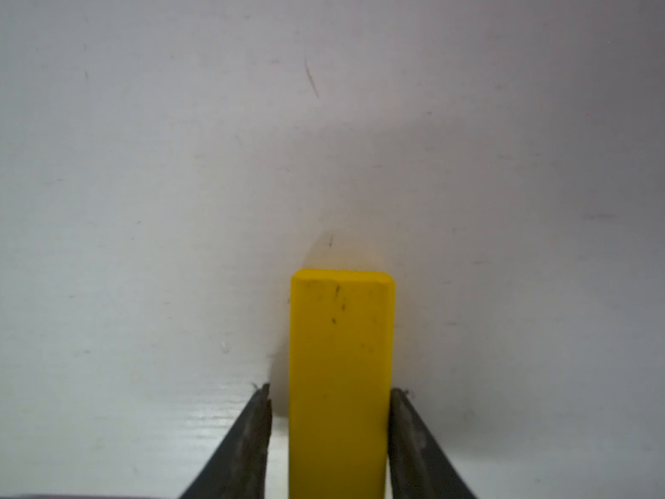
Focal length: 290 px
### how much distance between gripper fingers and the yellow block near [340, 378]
0.8in

